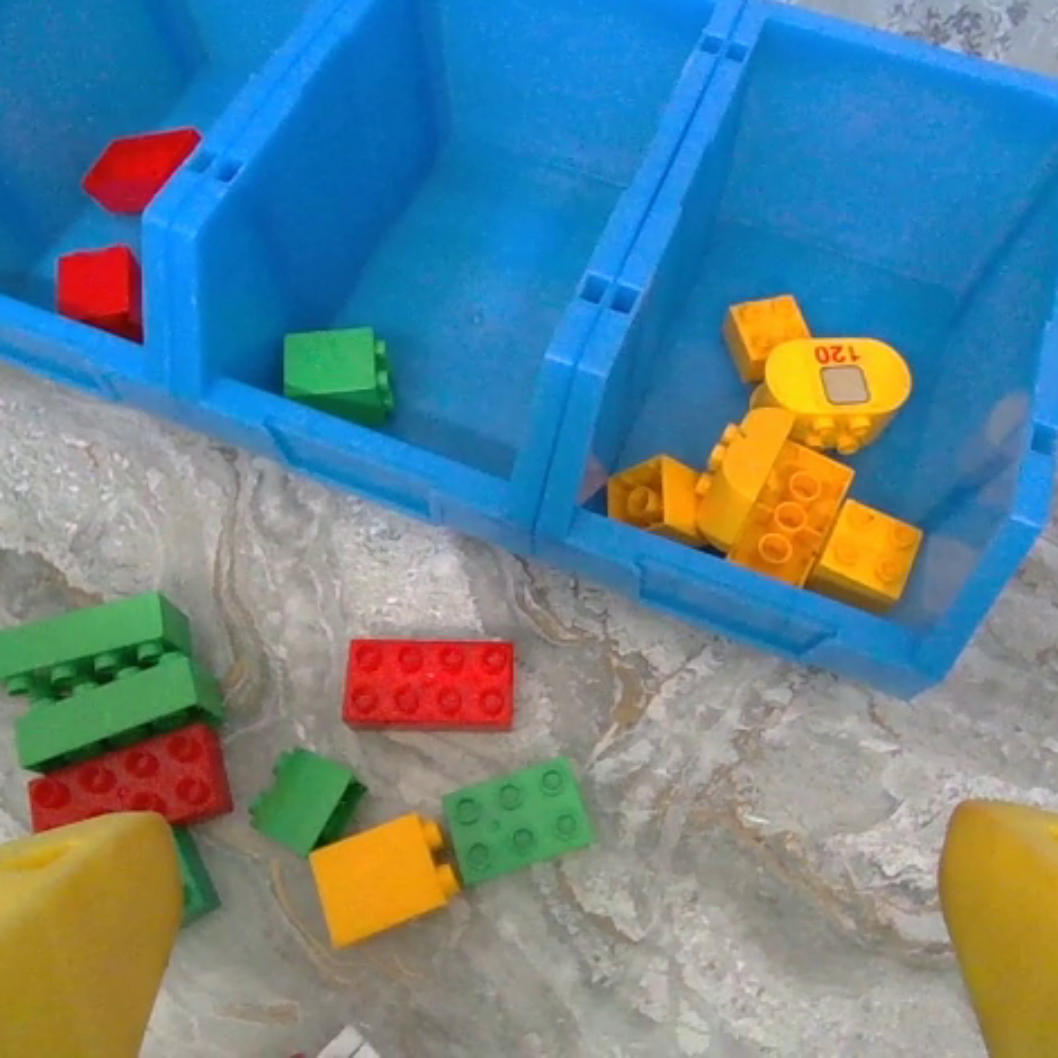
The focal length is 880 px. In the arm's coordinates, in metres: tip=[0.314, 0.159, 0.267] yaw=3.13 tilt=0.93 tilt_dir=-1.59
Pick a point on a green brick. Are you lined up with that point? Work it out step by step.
Green brick: at (516, 820)
Going straight down, the gripper lands at: (550, 943)
Error right in the picture ≈ -0.011 m
Error up in the picture ≈ 0.040 m
Picture right, in the arm's axes = (cos(yaw), sin(yaw)) = (cos(3.13), sin(3.13)) = (-1.000, 0.012)
Picture up, in the arm's axes = (-sin(yaw), cos(yaw)) = (-0.012, -1.000)
Move = error right × picture right + error up × picture up = -0.011 × (-1.000, 0.012) + 0.040 × (-0.012, -1.000) = (0.011, -0.040) m
Goal = tip + move = (0.314, 0.159) + (0.011, -0.040) = (0.325, 0.119) m
Distance to move = √(0.011² + (-0.040)²) = 0.041 m
Lined up (within 0.02 m)? 0.041 ≥ 0.02, so no
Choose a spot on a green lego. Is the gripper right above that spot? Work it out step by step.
Green lego: at (336, 370)
Going straight down, the gripper lands at: (550, 943)
Error right in the picture ≈ -0.089 m
Error up in the picture ≈ 0.220 m
Picture right, in the arm's axes = (cos(yaw), sin(yaw)) = (cos(3.13), sin(3.13)) = (-1.000, 0.012)
Picture up, in the arm's axes = (-sin(yaw), cos(yaw)) = (-0.012, -1.000)
Move = error right × picture right + error up × picture up = -0.089 × (-1.000, 0.012) + 0.220 × (-0.012, -1.000) = (0.086, -0.221) m
Goal = tip + move = (0.314, 0.159) + (0.086, -0.221) = (0.400, -0.062) m
Distance to move = √(0.086² + (-0.221)²) = 0.237 m
Lined up (within 0.02 m)? 0.237 ≥ 0.02, so no
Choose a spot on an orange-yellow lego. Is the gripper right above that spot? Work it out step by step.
Orange-yellow lego: at (377, 876)
Going straight down, the gripper lands at: (550, 943)
Error right in the picture ≈ -0.057 m
Error up in the picture ≈ 0.020 m
Picture right, in the arm's axes = (cos(yaw), sin(yaw)) = (cos(3.13), sin(3.13)) = (-1.000, 0.012)
Picture up, in the arm's axes = (-sin(yaw), cos(yaw)) = (-0.012, -1.000)
Move = error right × picture right + error up × picture up = -0.057 × (-1.000, 0.012) + 0.020 × (-0.012, -1.000) = (0.057, -0.021) m
Goal = tip + move = (0.314, 0.159) + (0.057, -0.021) = (0.371, 0.138) m
Distance to move = √(0.057² + (-0.021)²) = 0.061 m
Lined up (within 0.02 m)? 0.061 ≥ 0.02, so no
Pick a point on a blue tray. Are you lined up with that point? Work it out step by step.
Blue tray: at (521, 178)
Going straight down, the gripper lands at: (550, 943)
Error right in the picture ≈ -0.011 m
Error up in the picture ≈ 0.363 m
Picture right, in the arm's axes = (cos(yaw), sin(yaw)) = (cos(3.13), sin(3.13)) = (-1.000, 0.012)
Picture up, in the arm's axes = (-sin(yaw), cos(yaw)) = (-0.012, -1.000)
Move = error right × picture right + error up × picture up = -0.011 × (-1.000, 0.012) + 0.363 × (-0.012, -1.000) = (0.007, -0.363) m
Goal = tip + move = (0.314, 0.159) + (0.007, -0.363) = (0.321, -0.204) m
Distance to move = √(0.007² + (-0.363)²) = 0.363 m
Lined up (within 0.02 m)? 0.363 ≥ 0.02, so no
